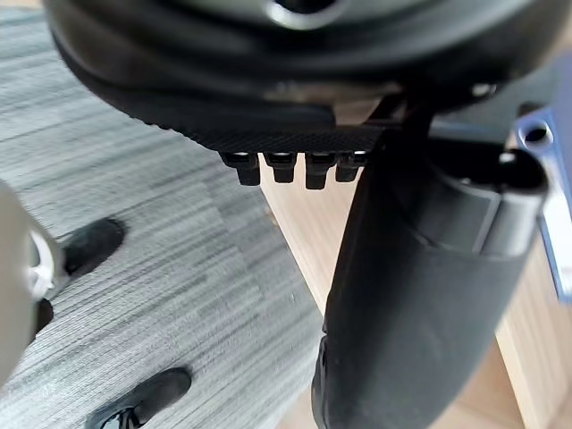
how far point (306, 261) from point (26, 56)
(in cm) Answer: About 65.4 cm.
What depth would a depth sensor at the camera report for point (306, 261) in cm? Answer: About 63.6 cm.
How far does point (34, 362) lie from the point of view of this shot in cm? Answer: About 44.7 cm.
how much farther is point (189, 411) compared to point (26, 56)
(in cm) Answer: About 11.2 cm.
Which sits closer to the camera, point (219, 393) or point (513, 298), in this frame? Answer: Point (513, 298).
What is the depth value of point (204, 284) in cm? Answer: About 57.2 cm.
